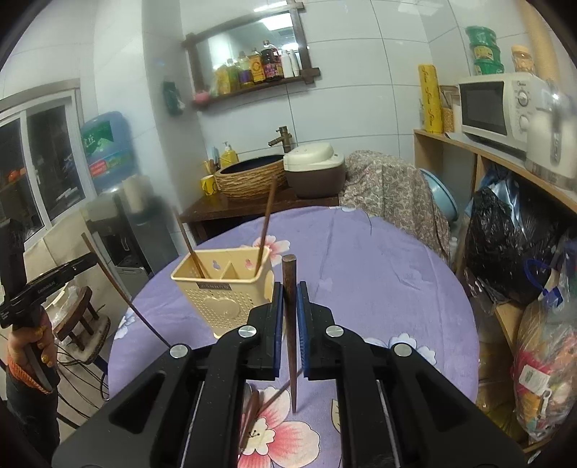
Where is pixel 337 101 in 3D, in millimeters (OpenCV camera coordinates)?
(264, -720, 1045)

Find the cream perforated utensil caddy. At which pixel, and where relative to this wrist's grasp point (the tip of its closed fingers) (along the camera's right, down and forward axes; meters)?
(221, 291), offset (-0.090, 0.042, 0.148)

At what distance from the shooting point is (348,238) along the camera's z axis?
21.79 inches

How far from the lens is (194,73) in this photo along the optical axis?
102.9cm

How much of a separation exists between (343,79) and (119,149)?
4.032ft

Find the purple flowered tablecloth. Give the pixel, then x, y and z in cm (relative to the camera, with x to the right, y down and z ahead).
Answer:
(378,273), at (18.4, 8.5, 42.4)

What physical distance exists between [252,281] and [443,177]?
1.35 meters

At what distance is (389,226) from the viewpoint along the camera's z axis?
0.56 m

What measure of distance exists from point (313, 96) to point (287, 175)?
576 mm

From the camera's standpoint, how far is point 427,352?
0.818 feet

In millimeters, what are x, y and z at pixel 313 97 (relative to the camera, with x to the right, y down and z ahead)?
(136, -746, 1053)

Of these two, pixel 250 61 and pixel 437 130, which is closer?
pixel 437 130

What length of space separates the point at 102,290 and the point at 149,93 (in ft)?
3.62

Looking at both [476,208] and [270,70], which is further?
[270,70]

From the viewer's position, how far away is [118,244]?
3.079 feet

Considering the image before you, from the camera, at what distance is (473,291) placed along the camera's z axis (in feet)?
1.75

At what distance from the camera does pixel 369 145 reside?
1.14 m

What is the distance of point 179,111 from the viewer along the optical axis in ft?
3.15

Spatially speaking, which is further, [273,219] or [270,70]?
[270,70]
